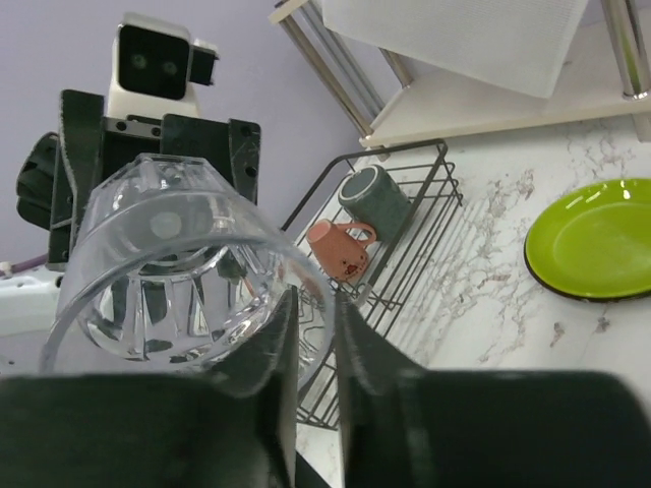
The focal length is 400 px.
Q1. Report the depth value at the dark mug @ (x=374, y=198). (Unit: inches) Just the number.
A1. 22.6

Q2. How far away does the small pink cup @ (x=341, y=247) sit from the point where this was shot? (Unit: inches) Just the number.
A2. 22.7

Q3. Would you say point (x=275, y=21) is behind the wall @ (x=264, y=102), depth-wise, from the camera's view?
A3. No.

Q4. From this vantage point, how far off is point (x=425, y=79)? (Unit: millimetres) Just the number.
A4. 815

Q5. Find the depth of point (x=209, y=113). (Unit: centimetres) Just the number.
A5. 76.6

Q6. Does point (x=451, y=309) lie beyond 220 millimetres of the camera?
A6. Yes.

